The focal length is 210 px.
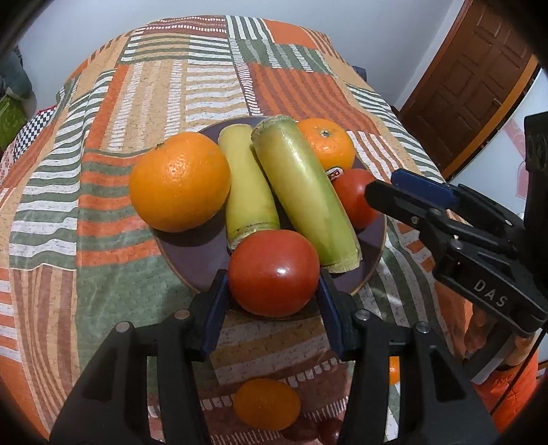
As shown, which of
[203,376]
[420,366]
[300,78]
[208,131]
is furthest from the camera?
[300,78]

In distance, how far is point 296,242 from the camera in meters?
0.103

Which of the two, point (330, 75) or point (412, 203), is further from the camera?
point (330, 75)

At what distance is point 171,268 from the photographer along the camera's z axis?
0.393 feet

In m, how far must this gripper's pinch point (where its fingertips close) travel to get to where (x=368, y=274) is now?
0.069

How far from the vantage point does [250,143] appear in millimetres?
156

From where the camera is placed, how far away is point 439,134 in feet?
4.363

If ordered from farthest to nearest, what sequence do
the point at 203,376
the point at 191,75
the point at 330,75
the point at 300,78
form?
the point at 330,75
the point at 300,78
the point at 191,75
the point at 203,376

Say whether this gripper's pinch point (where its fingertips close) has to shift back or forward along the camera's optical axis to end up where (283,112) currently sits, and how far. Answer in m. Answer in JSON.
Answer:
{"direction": "forward", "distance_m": 0.108}

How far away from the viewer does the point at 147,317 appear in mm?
110

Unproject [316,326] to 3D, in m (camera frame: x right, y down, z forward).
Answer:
(0.028, 0.071, 0.128)

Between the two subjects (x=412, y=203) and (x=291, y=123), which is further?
(x=291, y=123)

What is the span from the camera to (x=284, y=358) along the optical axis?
113mm

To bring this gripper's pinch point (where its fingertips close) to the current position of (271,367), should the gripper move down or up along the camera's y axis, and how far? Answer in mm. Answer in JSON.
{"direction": "down", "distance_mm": 57}

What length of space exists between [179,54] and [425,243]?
39.4 cm

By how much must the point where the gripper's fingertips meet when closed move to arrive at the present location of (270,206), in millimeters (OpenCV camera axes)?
(-3, -44, 7)

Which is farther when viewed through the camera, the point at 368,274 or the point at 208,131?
the point at 208,131

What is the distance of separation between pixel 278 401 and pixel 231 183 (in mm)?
137

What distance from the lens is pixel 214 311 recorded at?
0.082 m

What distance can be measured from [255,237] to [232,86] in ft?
0.787

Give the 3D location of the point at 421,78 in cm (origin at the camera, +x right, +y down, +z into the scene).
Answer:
(136.8, -133.6, 126.7)

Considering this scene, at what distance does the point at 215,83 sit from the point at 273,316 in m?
0.289

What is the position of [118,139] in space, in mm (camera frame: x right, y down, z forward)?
(-165, -86, 165)

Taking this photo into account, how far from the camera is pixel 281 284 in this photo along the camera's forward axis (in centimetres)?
9.2

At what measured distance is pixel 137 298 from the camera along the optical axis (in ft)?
0.378

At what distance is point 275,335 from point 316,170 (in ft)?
0.359

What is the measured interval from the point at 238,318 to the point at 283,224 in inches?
2.86
